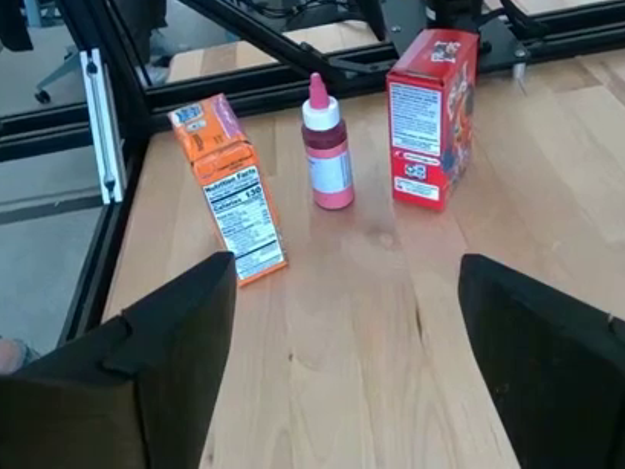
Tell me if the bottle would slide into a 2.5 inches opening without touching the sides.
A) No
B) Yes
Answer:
B)
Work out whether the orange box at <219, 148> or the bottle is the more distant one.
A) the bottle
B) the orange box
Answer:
A)
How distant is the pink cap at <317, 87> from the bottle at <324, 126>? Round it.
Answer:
1 inch.
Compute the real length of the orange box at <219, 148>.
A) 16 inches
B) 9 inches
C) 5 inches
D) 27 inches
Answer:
C)
